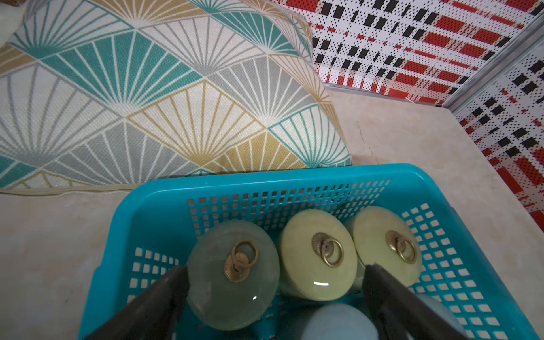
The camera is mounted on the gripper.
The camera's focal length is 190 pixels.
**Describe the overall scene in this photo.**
A turquoise plastic basket with perforated sides sits on a pale surface and holds several rounded, pale objects, some with rings on top. Behind it lies a covering with a fan-like pattern in teal, gold, grey and white. Red, white and black patterned material is visible at the upper right, and dark gripper fingers show at the bottom edge.

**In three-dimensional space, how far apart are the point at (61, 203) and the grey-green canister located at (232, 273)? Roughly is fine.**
around 10 inches

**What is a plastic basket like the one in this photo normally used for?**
It is normally used for storing or carrying a group of items together.

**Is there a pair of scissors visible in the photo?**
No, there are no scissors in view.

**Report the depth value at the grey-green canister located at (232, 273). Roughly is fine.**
around 6 inches

